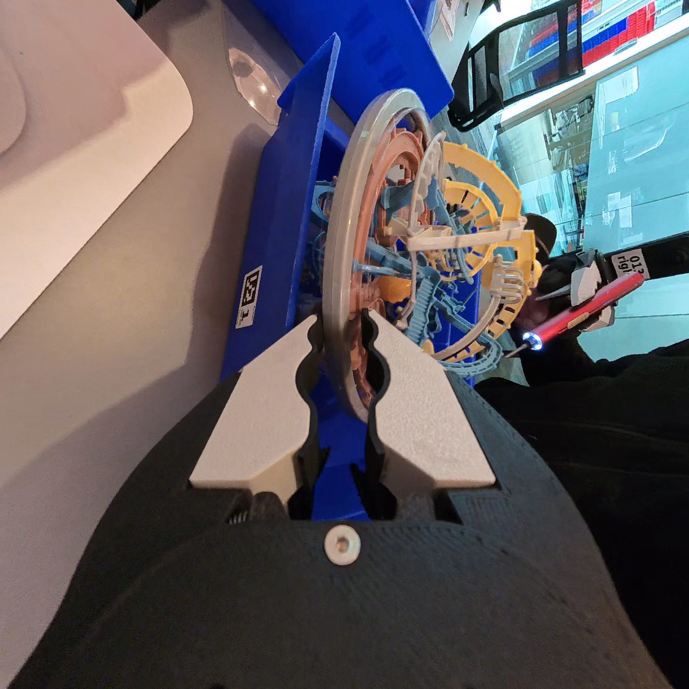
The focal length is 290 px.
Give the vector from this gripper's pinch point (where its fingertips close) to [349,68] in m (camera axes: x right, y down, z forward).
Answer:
(0.005, -0.232, 0.107)

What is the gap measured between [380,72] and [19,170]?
0.271 meters

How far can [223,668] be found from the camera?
3.8cm

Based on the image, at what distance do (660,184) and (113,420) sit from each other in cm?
317.9

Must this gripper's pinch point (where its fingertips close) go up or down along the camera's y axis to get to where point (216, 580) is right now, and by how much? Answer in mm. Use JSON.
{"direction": "down", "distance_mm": 52}

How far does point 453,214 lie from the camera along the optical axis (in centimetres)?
18.8

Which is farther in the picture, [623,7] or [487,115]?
[623,7]

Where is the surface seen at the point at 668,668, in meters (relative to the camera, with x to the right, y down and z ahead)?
(0.255, 0.254, 0.227)

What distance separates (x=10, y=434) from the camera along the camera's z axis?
14.0 centimetres

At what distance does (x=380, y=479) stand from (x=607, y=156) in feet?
11.568

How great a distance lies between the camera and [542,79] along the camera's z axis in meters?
1.668

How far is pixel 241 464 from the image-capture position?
6.6cm

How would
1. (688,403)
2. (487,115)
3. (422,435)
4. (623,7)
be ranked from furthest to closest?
(623,7) → (487,115) → (688,403) → (422,435)

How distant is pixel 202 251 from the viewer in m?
0.203

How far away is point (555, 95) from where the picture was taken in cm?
303.3

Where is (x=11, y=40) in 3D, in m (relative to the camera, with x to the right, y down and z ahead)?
(-0.161, -0.147, 0.139)

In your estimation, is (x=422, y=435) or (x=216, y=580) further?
(x=422, y=435)

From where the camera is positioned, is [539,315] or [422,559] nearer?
[422,559]

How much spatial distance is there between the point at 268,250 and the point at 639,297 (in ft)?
10.327

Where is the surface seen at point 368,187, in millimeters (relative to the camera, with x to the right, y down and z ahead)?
(10, -70, 129)

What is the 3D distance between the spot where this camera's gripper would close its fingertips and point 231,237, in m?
0.127

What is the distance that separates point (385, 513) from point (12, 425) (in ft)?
0.685

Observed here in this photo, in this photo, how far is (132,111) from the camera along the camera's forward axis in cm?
17.3

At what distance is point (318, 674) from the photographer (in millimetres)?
37

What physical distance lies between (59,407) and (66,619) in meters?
0.152

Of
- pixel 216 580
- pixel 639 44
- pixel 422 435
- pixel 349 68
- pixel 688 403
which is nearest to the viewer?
pixel 216 580

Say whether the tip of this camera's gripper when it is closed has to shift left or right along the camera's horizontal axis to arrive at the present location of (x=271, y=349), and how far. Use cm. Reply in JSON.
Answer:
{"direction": "left", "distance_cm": 2.7}
